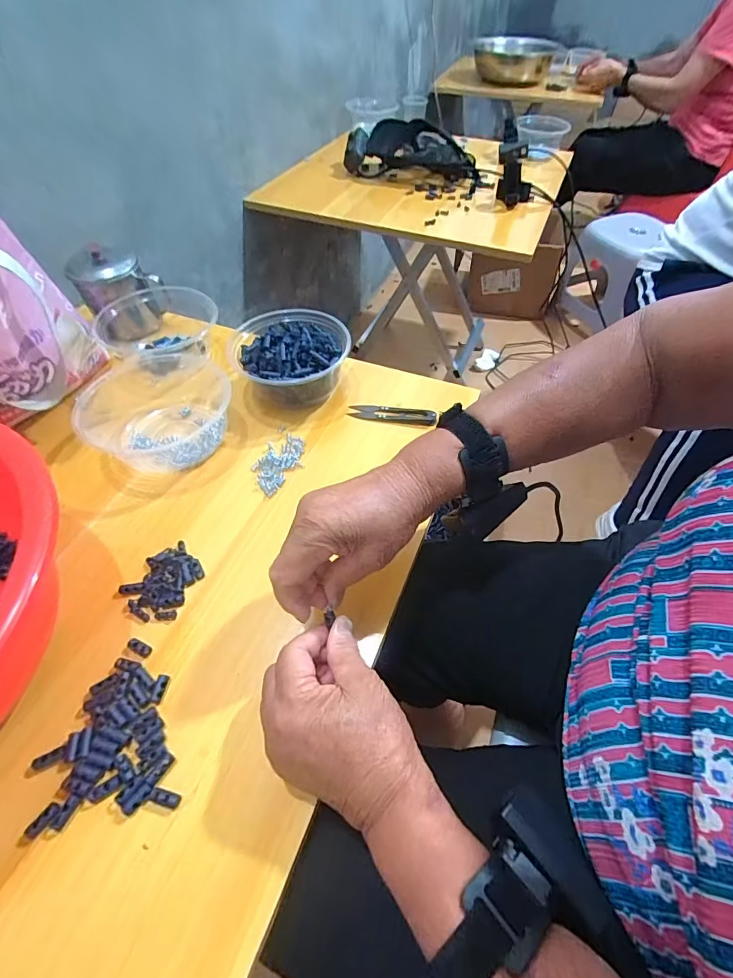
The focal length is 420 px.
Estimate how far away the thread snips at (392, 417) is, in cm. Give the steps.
Edges: (347, 411), (437, 419)
Actual size ≈ 10.4 cm
Size in pixels = √((437 - 347)² + (419 - 411)²) = 90 px
Depth = focal length × actual size / size in pixels = 420 × 10.4 / 90 = 48.5 cm
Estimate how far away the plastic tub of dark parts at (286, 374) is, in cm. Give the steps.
Edges: (228, 349), (351, 349)
Actual size ≈ 14.4 cm
Size in pixels = 351 - 228 = 123 px
Depth = focal length × actual size / size in pixels = 420 × 14.4 / 123 = 49.2 cm
